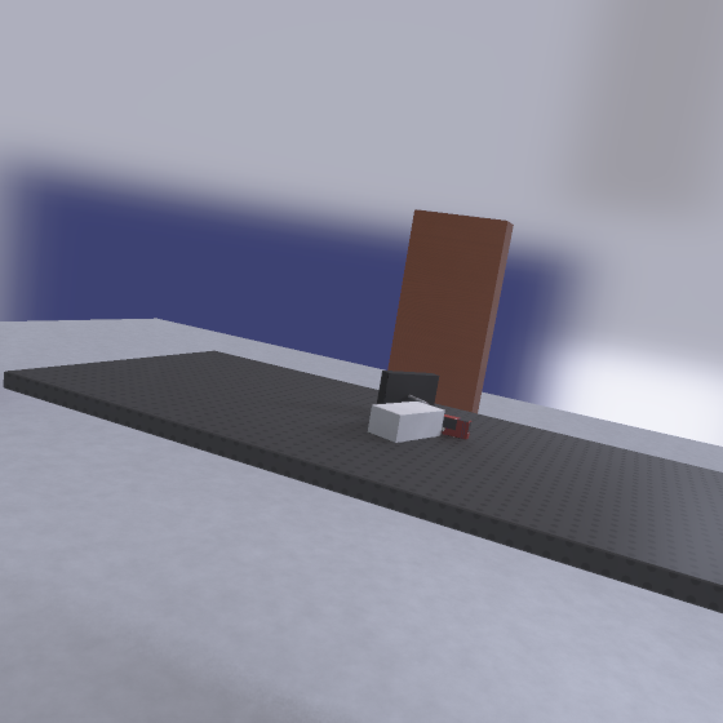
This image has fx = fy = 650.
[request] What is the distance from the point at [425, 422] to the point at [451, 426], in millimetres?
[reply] 73
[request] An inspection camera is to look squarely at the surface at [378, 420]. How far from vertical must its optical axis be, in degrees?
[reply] 90
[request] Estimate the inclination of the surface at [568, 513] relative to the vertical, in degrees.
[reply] 90
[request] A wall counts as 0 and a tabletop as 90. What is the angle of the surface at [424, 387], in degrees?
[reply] 0
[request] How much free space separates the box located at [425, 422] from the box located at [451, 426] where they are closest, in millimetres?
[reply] 9
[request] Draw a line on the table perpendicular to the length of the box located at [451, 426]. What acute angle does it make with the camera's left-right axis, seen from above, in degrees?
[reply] 69
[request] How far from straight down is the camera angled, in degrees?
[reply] 81
